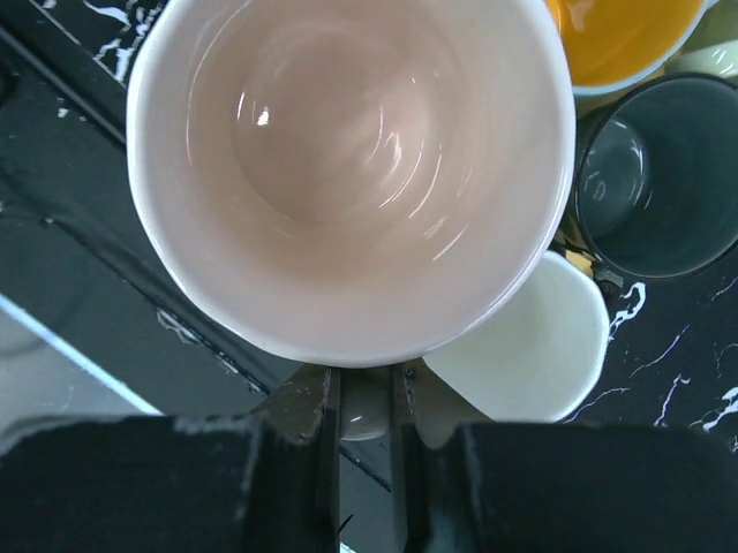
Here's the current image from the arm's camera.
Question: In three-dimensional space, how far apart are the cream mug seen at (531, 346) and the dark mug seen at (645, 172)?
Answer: 0.141 metres.

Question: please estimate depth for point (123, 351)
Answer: 0.289 metres.

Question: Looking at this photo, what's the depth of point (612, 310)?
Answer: 0.306 metres.

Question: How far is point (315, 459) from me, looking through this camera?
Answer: 0.060 metres.

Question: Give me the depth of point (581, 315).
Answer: 0.189 metres.

